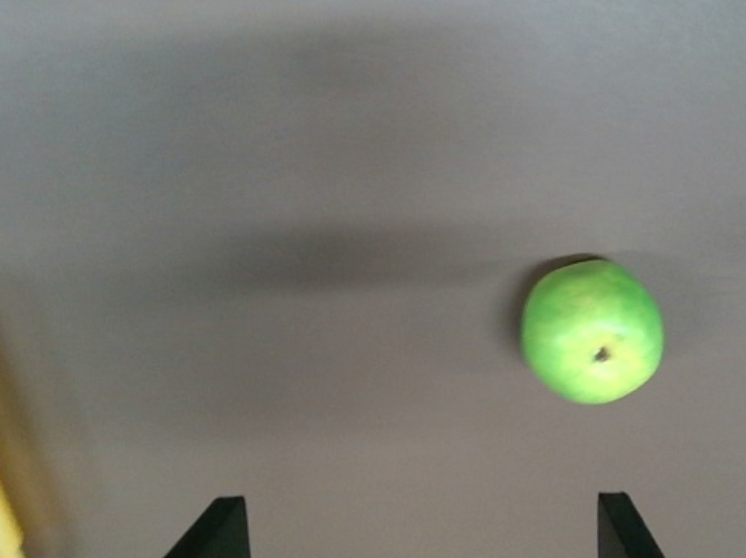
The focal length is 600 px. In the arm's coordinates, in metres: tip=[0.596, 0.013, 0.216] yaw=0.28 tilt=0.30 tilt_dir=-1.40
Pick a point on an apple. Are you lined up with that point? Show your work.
Apple: pixel (593, 325)
Going straight down, the gripper lands at: (451, 244)
Error right in the picture: about 0.076 m
Error up in the picture: about -0.025 m
Picture right, in the arm's axes = (cos(yaw), sin(yaw)) = (cos(0.28), sin(0.28)) = (0.961, 0.276)
Picture up, in the arm's axes = (-sin(yaw), cos(yaw)) = (-0.276, 0.961)
Move = error right * picture right + error up * picture up = 0.076 * (0.961, 0.276) + (-0.025) * (-0.276, 0.961) = (0.080, -0.003) m
Goal = tip + move = (0.596, 0.013) + (0.080, -0.003) = (0.676, 0.010) m
Distance to move = sqrt(0.080^2 + (-0.003)^2) = 0.080 m
Lined up (within 0.02 m)? 0.080 >= 0.02, so no
